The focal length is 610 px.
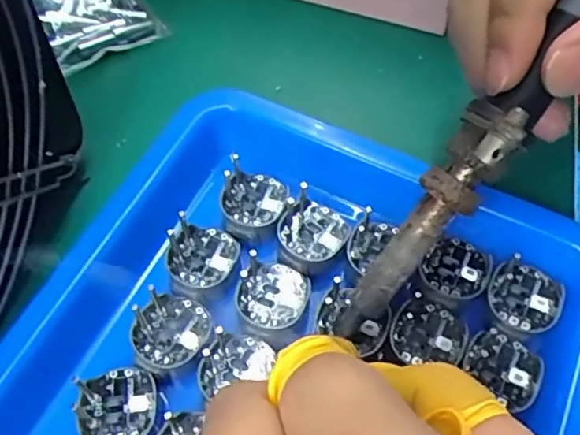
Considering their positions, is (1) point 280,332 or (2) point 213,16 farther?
(2) point 213,16

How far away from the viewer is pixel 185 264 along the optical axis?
0.228 m

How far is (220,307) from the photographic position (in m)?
0.221

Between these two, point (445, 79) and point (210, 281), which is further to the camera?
point (445, 79)

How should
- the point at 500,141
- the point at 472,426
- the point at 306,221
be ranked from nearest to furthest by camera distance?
1. the point at 472,426
2. the point at 500,141
3. the point at 306,221

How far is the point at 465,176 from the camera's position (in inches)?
7.57

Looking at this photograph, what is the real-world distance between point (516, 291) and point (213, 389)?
0.372ft

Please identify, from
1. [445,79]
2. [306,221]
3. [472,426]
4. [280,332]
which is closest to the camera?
[472,426]

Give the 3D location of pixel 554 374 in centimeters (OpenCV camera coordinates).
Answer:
(8.7, 5.2, 20.3)

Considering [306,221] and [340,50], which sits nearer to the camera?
[306,221]

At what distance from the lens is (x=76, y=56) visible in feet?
0.946

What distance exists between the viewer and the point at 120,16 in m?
0.300

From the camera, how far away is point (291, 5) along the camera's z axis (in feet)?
1.017

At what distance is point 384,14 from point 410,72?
31 millimetres

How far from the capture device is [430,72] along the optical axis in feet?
0.946

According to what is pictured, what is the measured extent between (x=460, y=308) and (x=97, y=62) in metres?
0.197

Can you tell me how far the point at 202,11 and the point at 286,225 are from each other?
0.137m

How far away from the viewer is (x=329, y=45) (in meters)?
0.299

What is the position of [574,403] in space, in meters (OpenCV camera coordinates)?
(0.091, 0.060, 0.196)

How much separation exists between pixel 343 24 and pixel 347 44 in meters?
0.013

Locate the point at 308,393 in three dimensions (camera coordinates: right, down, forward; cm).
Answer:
(0.4, 3.7, 12.9)

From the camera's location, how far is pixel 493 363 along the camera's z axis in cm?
21.0

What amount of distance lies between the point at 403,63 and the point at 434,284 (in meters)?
0.120
